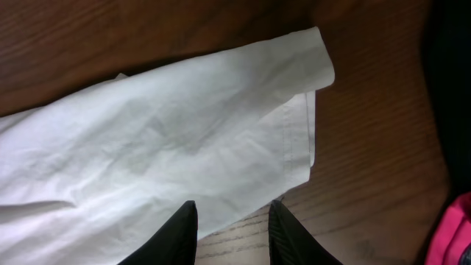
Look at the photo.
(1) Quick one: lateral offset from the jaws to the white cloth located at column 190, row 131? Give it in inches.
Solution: left 1.5 in
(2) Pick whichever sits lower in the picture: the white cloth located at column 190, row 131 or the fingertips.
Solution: the fingertips
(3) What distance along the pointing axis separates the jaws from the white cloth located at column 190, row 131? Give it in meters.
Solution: 0.117 m
